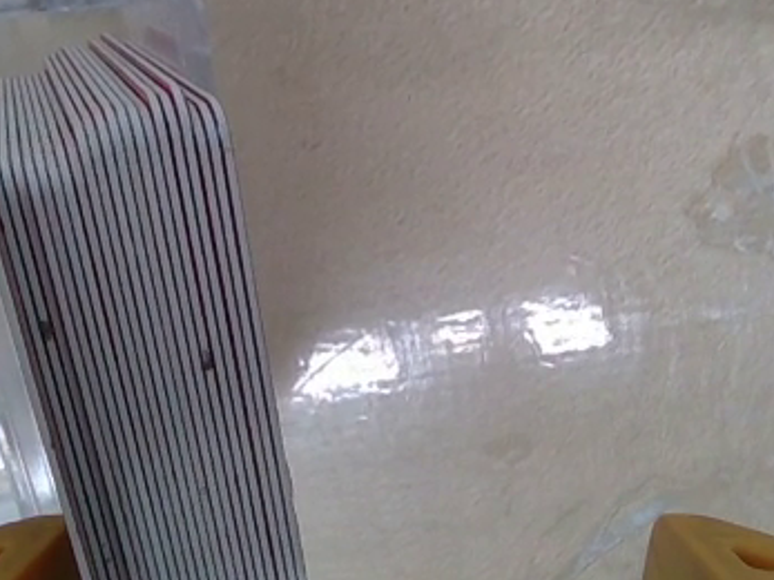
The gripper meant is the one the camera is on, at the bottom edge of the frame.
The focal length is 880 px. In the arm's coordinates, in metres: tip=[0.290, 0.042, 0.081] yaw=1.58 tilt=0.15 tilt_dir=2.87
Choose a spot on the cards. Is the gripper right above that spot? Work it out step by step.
Cards: pixel (157, 424)
Where the gripper would land: (355, 297)
Error right in the picture ≈ -0.019 m
Error up in the picture ≈ 0.022 m (as if seen from straight overhead; perspective puts the point's pixel below the landing spot)
Picture right, in the arm's axes = (cos(yaw), sin(yaw)) = (cos(1.58), sin(1.58)) = (-0.009, 1.000)
Picture up, in the arm's axes = (-sin(yaw), cos(yaw)) = (-1.000, -0.009)
Move = error right × picture right + error up × picture up = -0.019 × (-0.009, 1.000) + 0.022 × (-1.000, -0.009) = (-0.022, -0.019) m
New position = tip + move = (0.290, 0.042) + (-0.022, -0.019) = (0.268, 0.023) m
Distance to move = √((-0.022)² + (-0.019)²) = 0.029 m
Lined up (within 0.02 m)? 0.029 ≥ 0.02, so no
